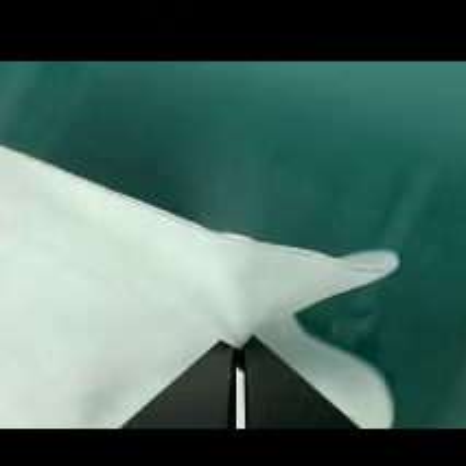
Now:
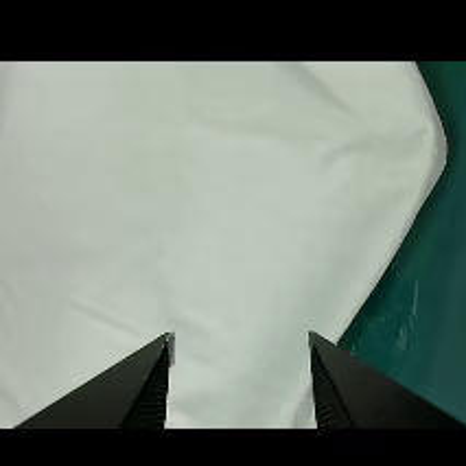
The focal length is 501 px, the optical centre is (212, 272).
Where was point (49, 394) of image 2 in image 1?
out of view
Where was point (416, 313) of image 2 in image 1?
out of view
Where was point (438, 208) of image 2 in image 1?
out of view
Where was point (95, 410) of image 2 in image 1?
on the gripper
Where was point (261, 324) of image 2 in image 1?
out of view
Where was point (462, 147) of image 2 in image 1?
out of view
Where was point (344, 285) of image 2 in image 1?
out of view
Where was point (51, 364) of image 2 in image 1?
out of view
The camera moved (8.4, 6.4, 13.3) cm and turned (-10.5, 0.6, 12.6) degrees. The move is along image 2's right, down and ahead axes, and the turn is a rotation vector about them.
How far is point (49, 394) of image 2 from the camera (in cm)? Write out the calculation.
Match in image 1: out of view, so can't triangulate
Estimated depth ~ 40.6 cm
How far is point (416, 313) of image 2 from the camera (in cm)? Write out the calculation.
Match in image 1: out of view, so can't triangulate
Estimated depth ~ 32.2 cm
